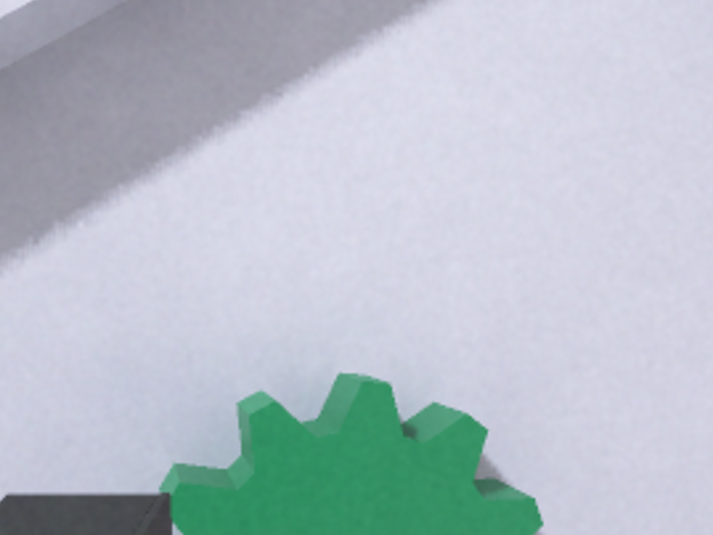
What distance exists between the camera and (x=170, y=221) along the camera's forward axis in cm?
15.3

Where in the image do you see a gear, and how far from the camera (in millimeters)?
[351,512], 140 millimeters

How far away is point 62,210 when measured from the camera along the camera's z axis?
15.0cm

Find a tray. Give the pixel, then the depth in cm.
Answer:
(430, 168), 16.1 cm

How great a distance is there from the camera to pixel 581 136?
166 millimetres

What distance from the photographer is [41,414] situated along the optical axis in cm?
14.9

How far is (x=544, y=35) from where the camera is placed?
0.17 meters
